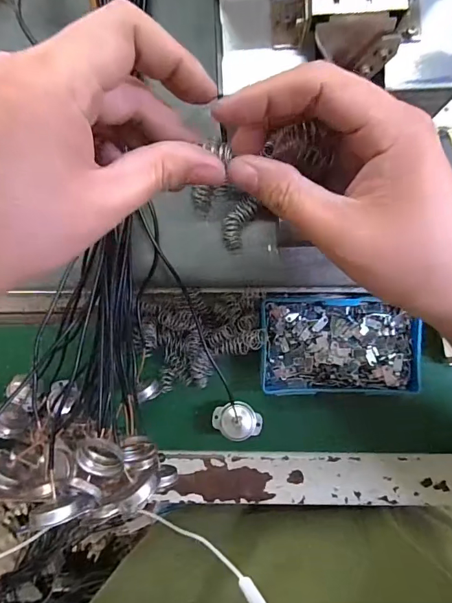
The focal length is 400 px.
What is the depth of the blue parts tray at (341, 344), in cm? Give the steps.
Endpoints: (263, 345), (421, 345)
Actual span ≈ 11.8 cm
Apparent span = 421 − 263 = 158 px
Distance from the camera = focal length × actual span / apparent span = 400 × 11.8 / 158 = 29.9 cm
